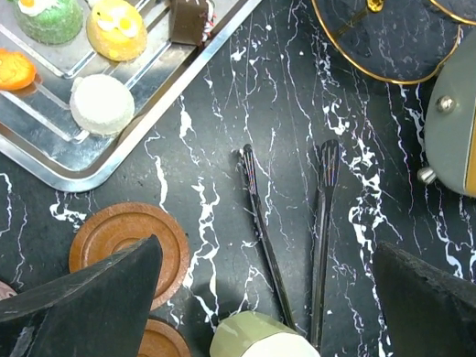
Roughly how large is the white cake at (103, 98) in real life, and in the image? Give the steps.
Actual size ~ 5.6 cm
Edge pixels: (97, 135), (107, 75)
Apparent size = sqrt((107 - 97)**2 + (135 - 75)**2) = 61 px
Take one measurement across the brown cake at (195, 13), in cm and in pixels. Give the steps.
Actual size ~ 4.1 cm
Edge pixels: (170, 13), (212, 13)
Apparent size = 212 - 170 = 42 px
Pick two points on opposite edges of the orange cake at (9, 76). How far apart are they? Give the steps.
Actual size ~ 3.3 cm
Edge pixels: (9, 51), (9, 91)
Apparent size = 91 - 51 = 40 px
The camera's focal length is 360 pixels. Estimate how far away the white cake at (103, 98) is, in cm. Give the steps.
Distance = focal length * actual size / apparent size = 360 * 5.6 / 61 = 33.0 cm
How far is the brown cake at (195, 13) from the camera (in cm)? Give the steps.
Distance = focal length * actual size / apparent size = 360 * 4.1 / 42 = 35.1 cm
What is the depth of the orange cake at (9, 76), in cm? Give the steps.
Distance = focal length * actual size / apparent size = 360 * 3.3 / 40 = 29.7 cm
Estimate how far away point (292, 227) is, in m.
0.421
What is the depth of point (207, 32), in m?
0.374
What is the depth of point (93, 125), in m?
0.328
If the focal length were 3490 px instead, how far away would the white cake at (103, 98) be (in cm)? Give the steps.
Distance = focal length * actual size / apparent size = 3490 * 5.6 / 61 = 320.4 cm
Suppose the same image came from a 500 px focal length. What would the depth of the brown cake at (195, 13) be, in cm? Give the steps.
Distance = focal length * actual size / apparent size = 500 * 4.1 / 42 = 48.8 cm
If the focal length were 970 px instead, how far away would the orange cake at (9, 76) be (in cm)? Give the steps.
Distance = focal length * actual size / apparent size = 970 * 3.3 / 40 = 80.0 cm
